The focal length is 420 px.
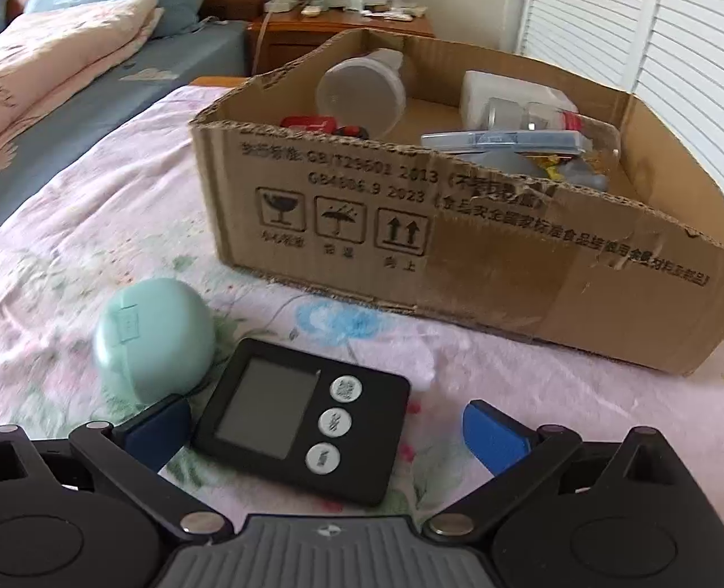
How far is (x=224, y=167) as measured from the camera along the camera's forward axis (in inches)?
6.06

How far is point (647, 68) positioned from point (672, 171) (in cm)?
48.3

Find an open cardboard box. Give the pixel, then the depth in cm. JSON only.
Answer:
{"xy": [457, 249], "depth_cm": 15.5}

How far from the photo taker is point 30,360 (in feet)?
0.490

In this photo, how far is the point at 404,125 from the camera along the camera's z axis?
302 millimetres

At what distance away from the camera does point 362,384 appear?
0.494 feet

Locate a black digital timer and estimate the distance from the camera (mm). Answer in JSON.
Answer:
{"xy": [301, 419], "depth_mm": 141}

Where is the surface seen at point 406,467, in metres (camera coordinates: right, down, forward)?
(0.016, 0.061, 0.140)

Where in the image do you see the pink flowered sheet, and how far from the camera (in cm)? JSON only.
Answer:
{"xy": [77, 232], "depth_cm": 21.1}

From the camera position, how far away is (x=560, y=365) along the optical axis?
6.76 inches

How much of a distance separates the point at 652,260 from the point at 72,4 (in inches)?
54.66

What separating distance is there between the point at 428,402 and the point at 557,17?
117.3cm

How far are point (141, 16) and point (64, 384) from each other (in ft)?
3.319

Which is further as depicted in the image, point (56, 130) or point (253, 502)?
point (56, 130)

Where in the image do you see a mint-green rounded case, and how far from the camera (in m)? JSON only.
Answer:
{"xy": [153, 340], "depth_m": 0.141}

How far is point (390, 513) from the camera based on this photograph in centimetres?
12.7

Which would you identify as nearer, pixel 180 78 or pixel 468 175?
pixel 468 175

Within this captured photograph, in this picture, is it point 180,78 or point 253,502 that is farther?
point 180,78

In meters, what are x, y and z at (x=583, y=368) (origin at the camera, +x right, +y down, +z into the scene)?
(0.101, 0.033, 0.171)

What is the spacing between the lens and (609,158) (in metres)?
0.238

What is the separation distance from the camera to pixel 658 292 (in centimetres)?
13.9
